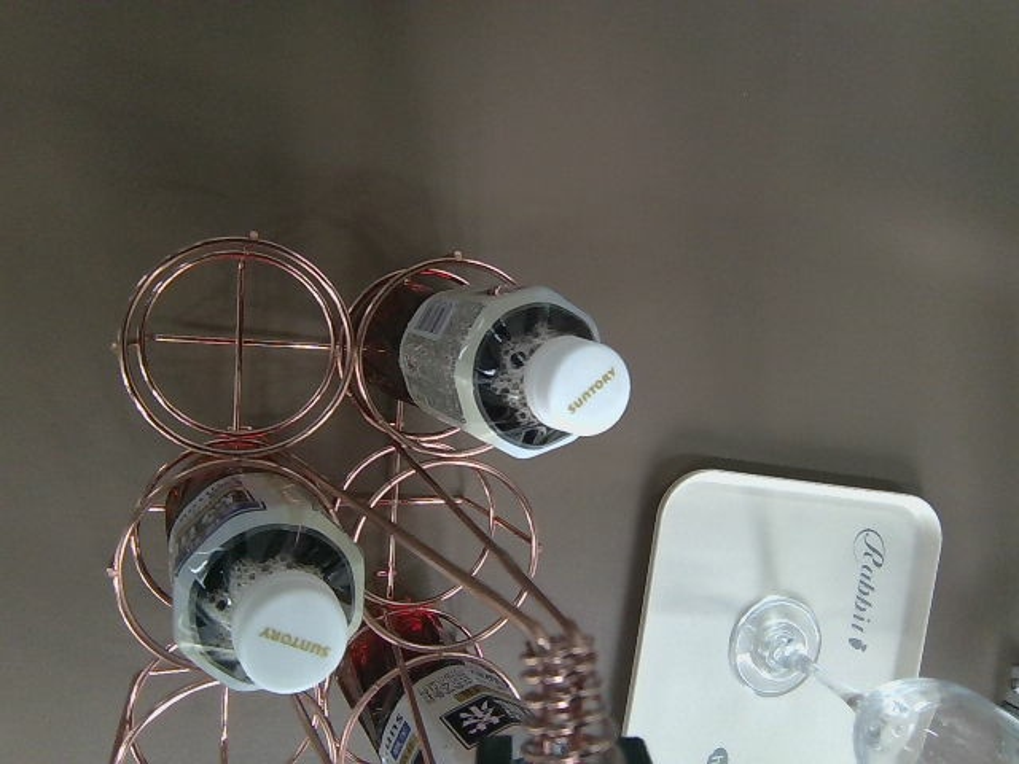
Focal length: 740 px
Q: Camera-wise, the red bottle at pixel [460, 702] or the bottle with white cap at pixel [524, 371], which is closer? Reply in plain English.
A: Comparing the red bottle at pixel [460, 702] and the bottle with white cap at pixel [524, 371], the smaller distance from the camera belongs to the bottle with white cap.
